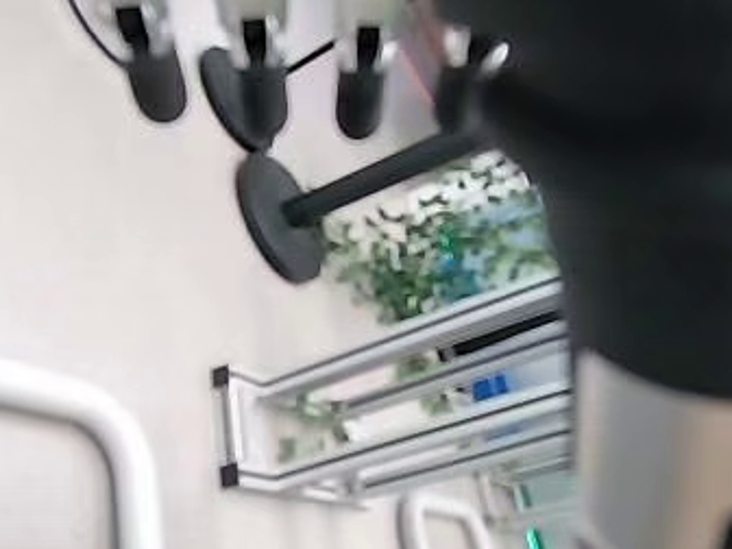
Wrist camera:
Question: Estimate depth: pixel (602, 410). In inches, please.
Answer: 3.3 in

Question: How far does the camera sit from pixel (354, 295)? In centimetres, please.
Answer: 154.0 cm

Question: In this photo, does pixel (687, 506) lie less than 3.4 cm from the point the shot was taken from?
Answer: No

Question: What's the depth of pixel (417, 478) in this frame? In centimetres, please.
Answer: 116.5 cm

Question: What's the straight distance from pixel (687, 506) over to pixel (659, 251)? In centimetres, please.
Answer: 3.4 cm

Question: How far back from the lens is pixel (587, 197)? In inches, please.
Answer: 2.7 in

